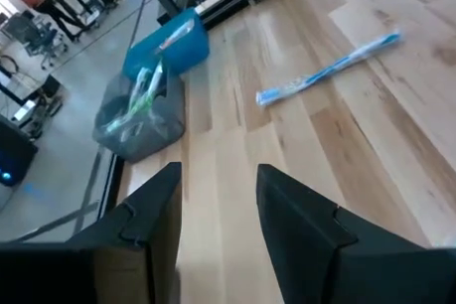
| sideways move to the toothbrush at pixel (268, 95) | right by 9.4 cm |
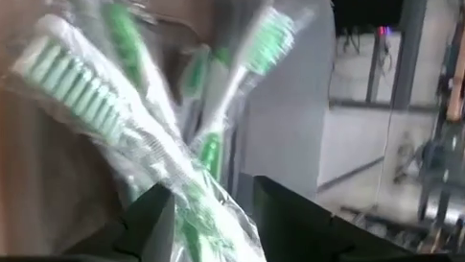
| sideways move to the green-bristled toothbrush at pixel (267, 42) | right by 2.4 cm |
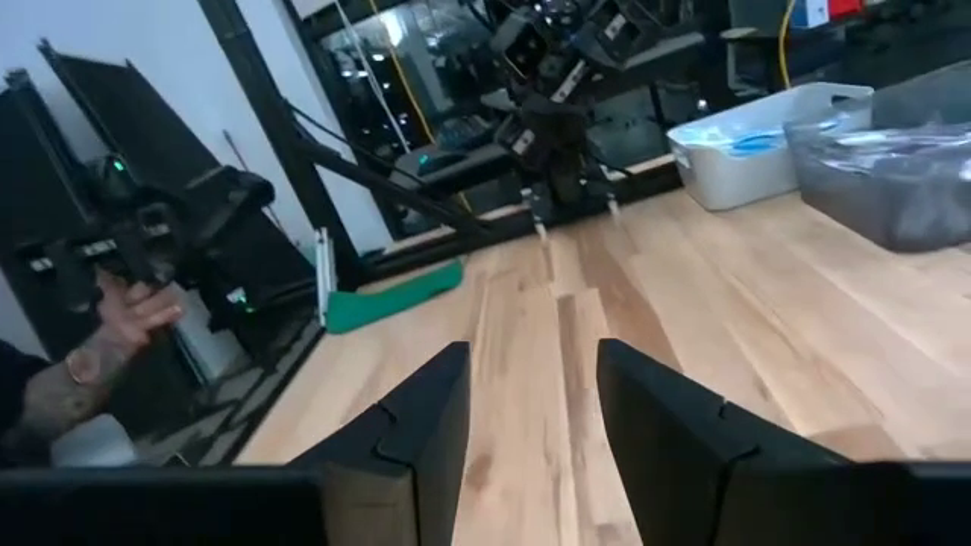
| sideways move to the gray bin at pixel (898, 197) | right by 29.9 cm |
